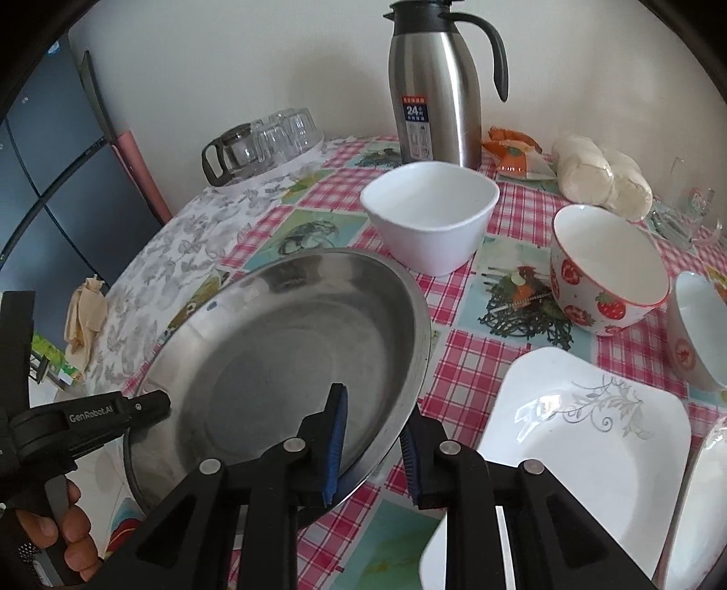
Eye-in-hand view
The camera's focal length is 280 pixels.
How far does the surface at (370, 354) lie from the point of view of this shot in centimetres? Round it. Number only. 17
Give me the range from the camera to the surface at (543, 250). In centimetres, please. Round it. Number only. 23
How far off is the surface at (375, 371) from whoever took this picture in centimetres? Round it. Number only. 17
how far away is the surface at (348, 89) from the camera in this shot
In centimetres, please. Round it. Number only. 44
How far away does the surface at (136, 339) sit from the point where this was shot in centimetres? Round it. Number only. 28
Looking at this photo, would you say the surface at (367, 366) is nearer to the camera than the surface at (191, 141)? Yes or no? yes
